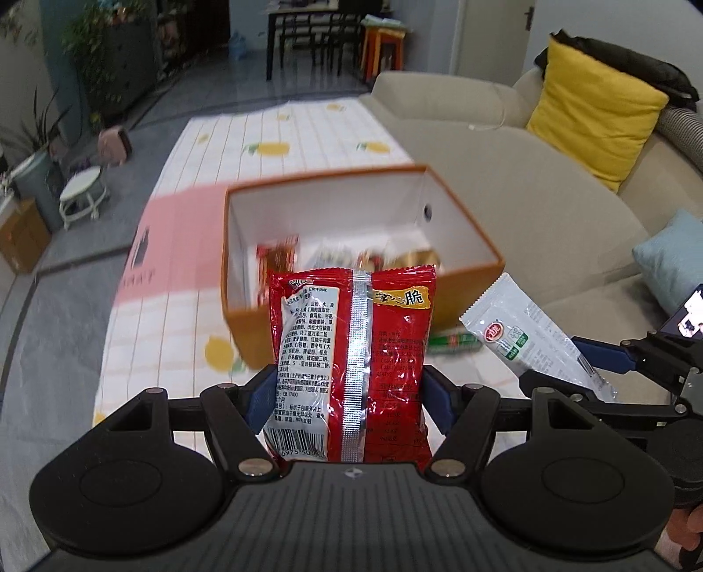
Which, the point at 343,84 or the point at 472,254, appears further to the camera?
the point at 343,84

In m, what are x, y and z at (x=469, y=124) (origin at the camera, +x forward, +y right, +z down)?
(0.853, 0.352, -0.514)

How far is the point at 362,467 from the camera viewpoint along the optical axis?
0.202ft

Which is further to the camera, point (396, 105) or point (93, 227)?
point (93, 227)

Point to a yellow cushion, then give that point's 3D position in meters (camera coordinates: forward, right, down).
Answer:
(593, 119), at (0.661, 0.701, -0.511)

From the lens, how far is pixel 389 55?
2167 millimetres

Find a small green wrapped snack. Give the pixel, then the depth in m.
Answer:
(453, 343), 0.361 m

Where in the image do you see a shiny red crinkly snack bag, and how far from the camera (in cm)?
(352, 365), 12.8 cm

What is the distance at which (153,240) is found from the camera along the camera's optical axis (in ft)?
1.586

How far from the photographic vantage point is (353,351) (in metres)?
0.130

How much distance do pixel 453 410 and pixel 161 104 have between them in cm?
331.4

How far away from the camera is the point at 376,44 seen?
2.027m

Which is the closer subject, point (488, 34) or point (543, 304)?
point (543, 304)

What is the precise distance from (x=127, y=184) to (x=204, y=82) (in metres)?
2.224

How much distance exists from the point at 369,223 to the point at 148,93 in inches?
150.04

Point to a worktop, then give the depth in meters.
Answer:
[308,145], 0.698 meters

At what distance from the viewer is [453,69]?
2.036 m

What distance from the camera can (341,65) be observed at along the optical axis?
2.746 metres

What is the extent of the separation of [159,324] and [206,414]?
0.368 m

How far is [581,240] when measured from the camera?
1.766 ft

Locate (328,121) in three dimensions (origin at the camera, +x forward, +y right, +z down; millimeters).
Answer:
(804, -66, -472)

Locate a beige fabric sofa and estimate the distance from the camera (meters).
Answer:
[527,185], 0.647 meters
